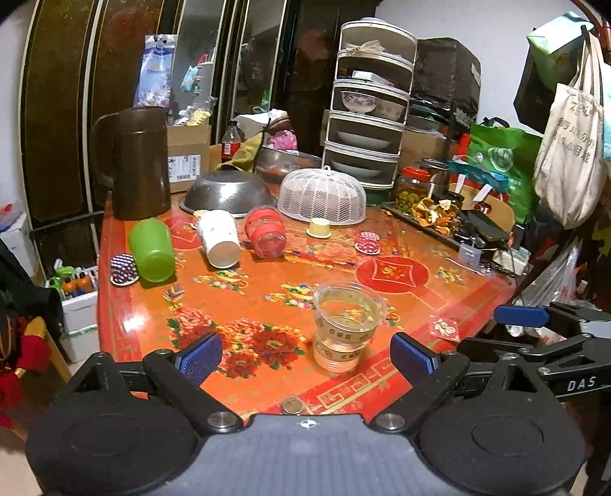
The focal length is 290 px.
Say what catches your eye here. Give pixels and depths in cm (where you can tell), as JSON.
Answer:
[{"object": "green cup", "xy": [152, 250], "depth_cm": 34.6}, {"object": "brown jug", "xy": [138, 162], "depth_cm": 51.0}, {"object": "tiered dish rack", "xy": [369, 115], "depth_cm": 69.6}, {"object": "red cup", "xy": [266, 232], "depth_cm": 43.8}, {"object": "clear plastic cup", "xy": [346, 324]}, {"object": "mesh food cover", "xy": [323, 195]}]

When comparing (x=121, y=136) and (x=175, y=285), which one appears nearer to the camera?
(x=175, y=285)

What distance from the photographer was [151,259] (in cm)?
34.3

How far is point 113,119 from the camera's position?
0.44m

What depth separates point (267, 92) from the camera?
47.35 inches

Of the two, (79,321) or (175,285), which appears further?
(79,321)

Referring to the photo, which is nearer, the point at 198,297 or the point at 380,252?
the point at 198,297

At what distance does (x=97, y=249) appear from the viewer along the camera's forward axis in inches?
40.63

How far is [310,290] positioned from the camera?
0.41 metres

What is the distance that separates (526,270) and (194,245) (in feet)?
2.52

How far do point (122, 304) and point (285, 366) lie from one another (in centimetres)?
23.4

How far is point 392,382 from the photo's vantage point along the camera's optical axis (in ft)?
0.93

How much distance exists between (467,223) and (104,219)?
0.89m

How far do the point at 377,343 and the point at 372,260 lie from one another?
219mm

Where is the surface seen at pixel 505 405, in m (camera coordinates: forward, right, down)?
(0.055, 0.053, 0.036)

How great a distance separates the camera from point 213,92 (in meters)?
1.06

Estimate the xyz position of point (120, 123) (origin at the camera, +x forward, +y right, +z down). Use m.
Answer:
(0.452, -0.393, -0.313)

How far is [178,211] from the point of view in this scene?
0.61 m
